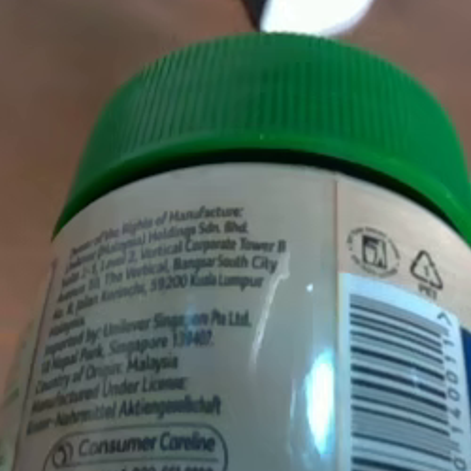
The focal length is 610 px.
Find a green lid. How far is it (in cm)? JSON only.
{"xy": [260, 93], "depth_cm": 7.7}
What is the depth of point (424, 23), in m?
0.457
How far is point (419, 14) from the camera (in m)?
0.457
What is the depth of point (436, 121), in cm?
8.7
